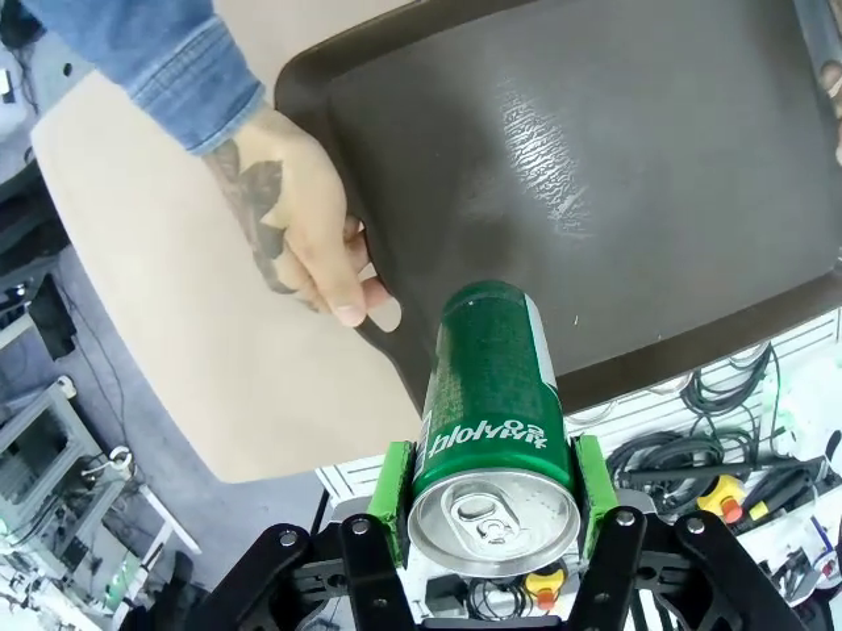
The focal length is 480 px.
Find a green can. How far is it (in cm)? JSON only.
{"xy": [499, 408], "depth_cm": 13.1}
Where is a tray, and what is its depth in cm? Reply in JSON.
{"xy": [594, 170], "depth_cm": 27.1}
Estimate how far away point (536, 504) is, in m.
0.116
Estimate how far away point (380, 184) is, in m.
0.290
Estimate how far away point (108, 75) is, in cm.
17.8
